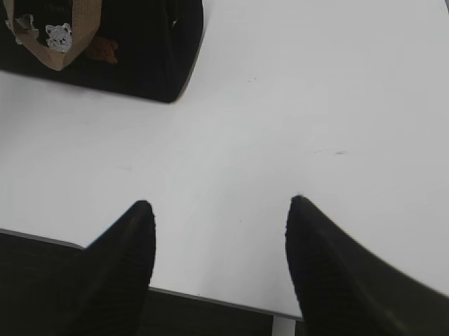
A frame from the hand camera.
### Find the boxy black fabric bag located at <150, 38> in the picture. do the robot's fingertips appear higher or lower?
lower

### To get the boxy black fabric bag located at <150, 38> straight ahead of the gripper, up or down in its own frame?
up

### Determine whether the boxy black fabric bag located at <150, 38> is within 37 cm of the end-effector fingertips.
yes

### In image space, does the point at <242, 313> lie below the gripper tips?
yes

